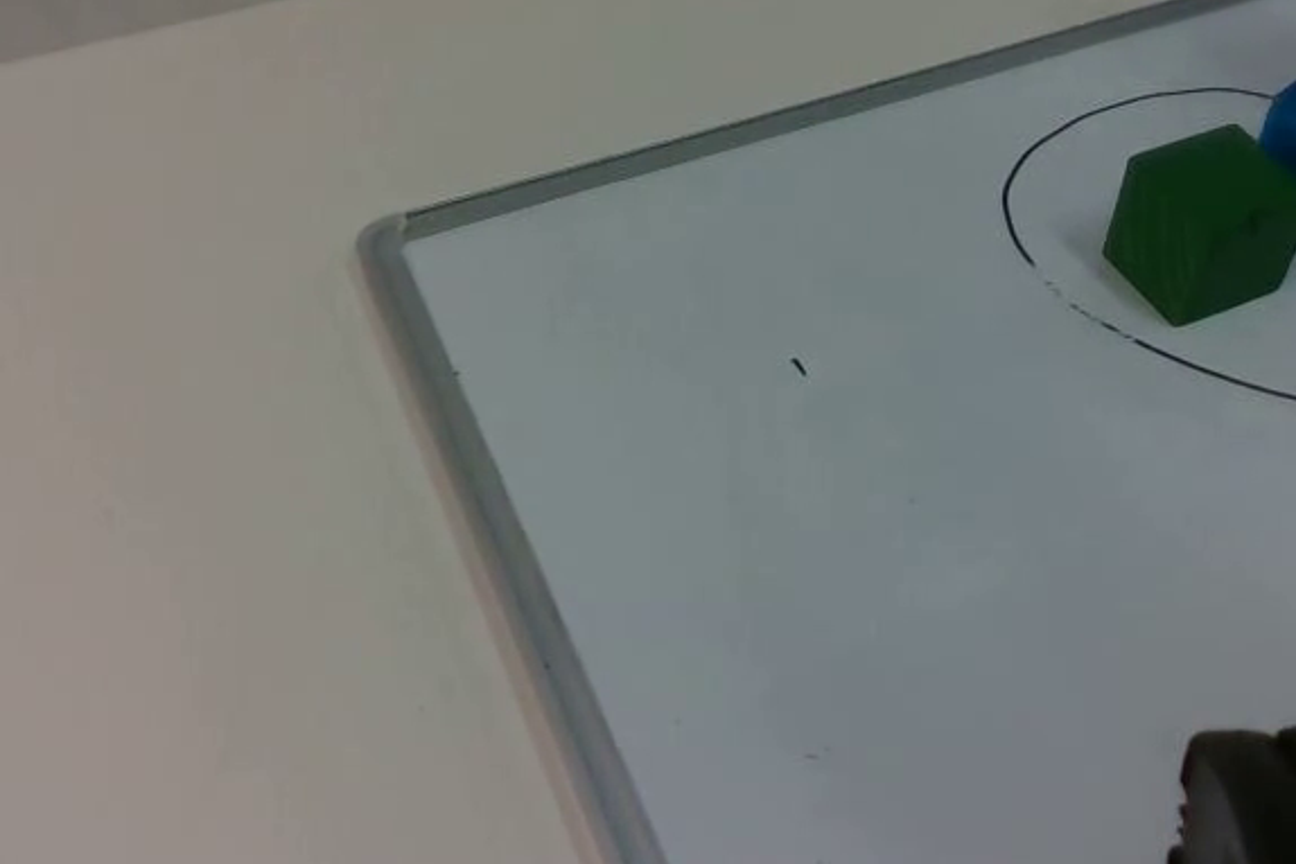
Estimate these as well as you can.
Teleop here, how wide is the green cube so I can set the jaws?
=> About 77 millimetres.
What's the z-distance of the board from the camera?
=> About 468 millimetres.
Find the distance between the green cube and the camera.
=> About 501 millimetres.
